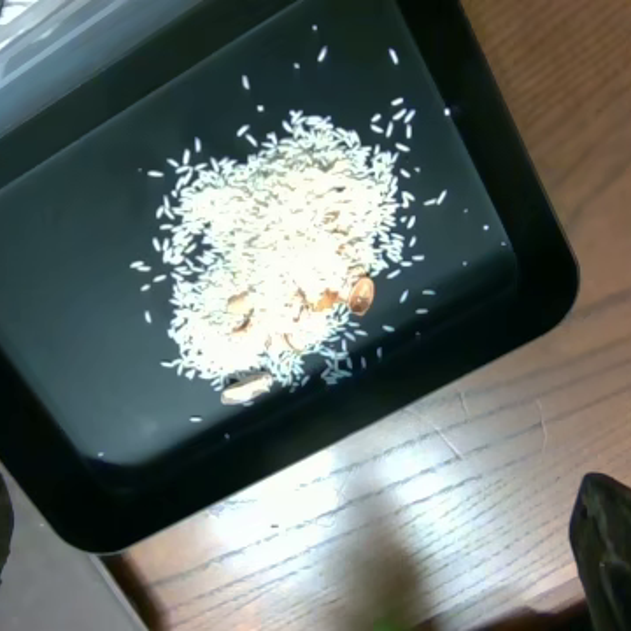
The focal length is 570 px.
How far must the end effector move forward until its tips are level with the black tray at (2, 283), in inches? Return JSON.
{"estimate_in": 7.4}

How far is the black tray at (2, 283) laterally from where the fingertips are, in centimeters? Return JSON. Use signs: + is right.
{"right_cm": -14.1}

